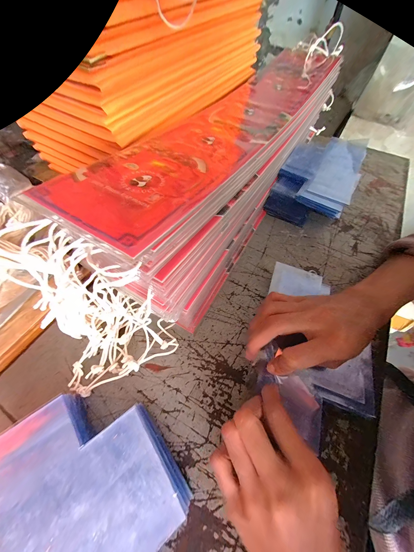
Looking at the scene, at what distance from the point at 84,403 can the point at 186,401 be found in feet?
0.328

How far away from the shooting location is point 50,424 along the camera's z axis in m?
0.160

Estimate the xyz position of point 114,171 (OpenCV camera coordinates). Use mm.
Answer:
(-78, -88, 166)

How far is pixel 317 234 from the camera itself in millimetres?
307

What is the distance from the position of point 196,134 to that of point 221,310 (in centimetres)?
20.7

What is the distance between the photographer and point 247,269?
276 mm

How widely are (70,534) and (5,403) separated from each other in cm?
13.3

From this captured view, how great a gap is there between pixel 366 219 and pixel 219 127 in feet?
0.904

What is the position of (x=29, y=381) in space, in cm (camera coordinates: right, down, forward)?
(-18.5, 11.1, 20.6)

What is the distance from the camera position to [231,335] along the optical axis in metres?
0.229

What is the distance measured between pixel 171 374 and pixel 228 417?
0.069m

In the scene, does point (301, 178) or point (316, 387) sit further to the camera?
point (301, 178)

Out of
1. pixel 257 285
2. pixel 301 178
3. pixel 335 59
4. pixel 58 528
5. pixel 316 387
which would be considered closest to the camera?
pixel 58 528

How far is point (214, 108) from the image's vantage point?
0.842ft

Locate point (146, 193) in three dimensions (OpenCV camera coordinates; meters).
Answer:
(-0.046, -0.064, 0.152)

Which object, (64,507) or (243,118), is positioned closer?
(64,507)

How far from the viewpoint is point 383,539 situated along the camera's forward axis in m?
0.260

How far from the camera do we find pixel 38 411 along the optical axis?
0.165 m

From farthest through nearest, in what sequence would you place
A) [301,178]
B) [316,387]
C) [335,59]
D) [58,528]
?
[335,59] → [301,178] → [316,387] → [58,528]

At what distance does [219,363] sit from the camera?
0.703ft

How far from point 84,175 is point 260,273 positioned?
0.723ft

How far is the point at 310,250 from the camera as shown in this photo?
11.54 inches
